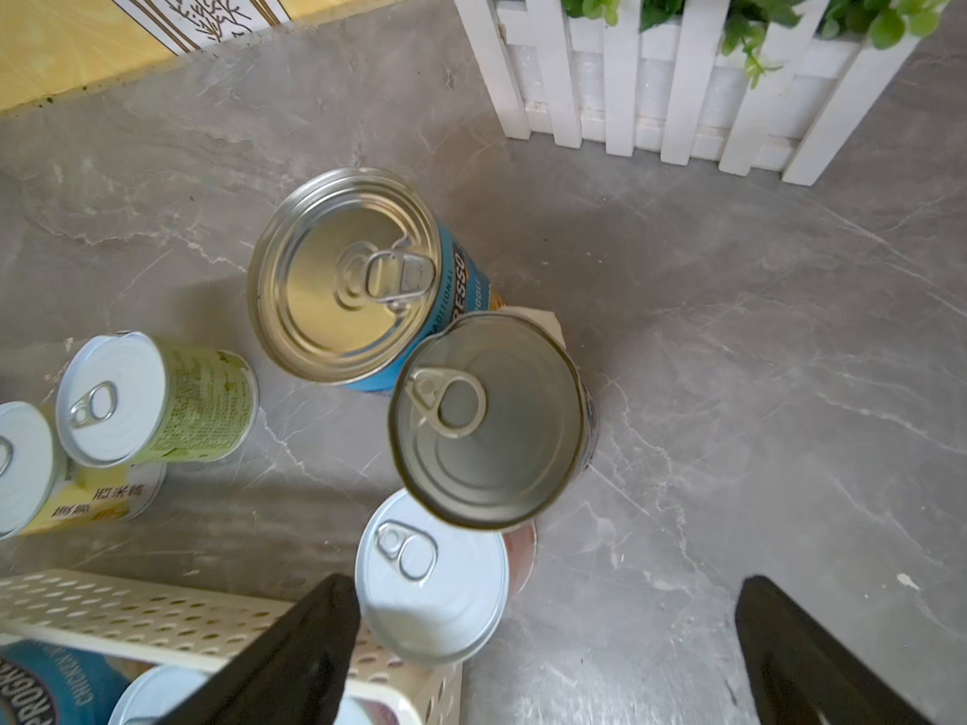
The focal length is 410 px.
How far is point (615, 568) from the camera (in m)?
0.234
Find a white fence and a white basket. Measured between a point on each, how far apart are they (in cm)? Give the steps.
White fence: at (621, 86), depth ≈ 22.2 cm
White basket: at (138, 620), depth ≈ 22.2 cm
Gap across the image ≈ 37.9 cm
Depth gap = 22.2 - 22.2 = 0.0 cm
Total distance = sqrt(gap across the image^2 + depth gap^2) = sqrt(37.9^2 + 0.0^2) = 37.9 cm
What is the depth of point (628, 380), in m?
0.249
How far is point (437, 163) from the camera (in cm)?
29.8
